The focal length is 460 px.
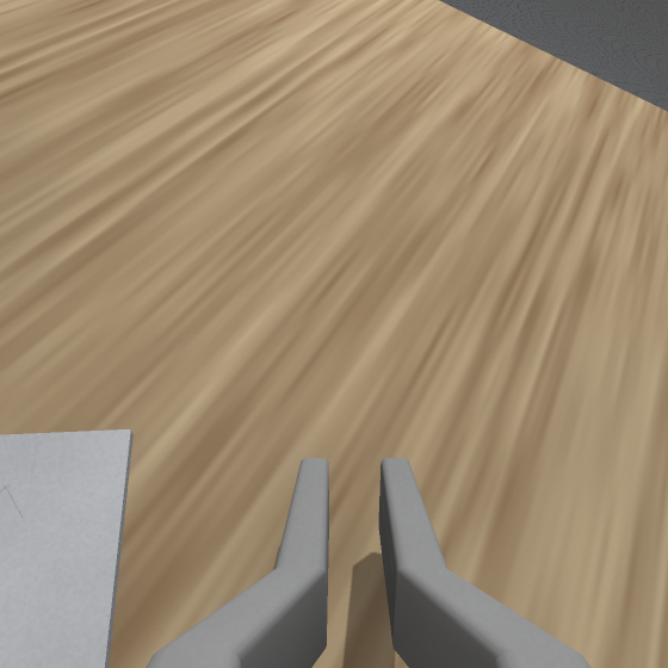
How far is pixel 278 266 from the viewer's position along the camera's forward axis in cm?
13.3

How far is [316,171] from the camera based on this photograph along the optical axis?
0.522ft

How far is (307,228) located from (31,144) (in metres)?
0.087

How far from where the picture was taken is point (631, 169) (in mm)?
201

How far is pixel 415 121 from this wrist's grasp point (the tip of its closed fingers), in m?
0.155

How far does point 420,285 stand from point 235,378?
63 mm

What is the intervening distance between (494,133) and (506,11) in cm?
216.8

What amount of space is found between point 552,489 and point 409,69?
0.186m

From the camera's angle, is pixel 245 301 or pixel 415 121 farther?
pixel 415 121

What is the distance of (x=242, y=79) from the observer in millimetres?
179

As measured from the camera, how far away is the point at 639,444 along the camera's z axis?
0.125 metres

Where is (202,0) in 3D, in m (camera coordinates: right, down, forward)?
(-0.059, -0.149, 0.205)

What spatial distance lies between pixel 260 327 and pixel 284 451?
0.034 m

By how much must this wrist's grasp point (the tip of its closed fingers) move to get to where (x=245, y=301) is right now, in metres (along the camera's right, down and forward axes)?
(-0.028, -0.042, 0.031)

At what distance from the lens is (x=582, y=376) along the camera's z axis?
0.134m

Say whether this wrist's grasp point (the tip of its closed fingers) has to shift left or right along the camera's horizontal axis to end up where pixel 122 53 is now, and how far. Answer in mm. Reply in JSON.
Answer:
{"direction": "left", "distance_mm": 84}

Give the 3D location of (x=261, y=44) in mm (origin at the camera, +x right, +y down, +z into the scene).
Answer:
(-31, -123, 196)

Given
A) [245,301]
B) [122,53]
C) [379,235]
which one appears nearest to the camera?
[245,301]

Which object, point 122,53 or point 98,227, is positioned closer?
point 98,227

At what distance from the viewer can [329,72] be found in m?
0.195

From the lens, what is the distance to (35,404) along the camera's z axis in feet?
0.327

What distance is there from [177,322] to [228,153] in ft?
0.228

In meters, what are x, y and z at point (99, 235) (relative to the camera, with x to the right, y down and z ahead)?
(-0.065, -0.027, 0.127)

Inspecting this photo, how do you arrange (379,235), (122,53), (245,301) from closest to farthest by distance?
(245,301), (379,235), (122,53)

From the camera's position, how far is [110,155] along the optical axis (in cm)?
14.3

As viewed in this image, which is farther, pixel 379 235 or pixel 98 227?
pixel 379 235
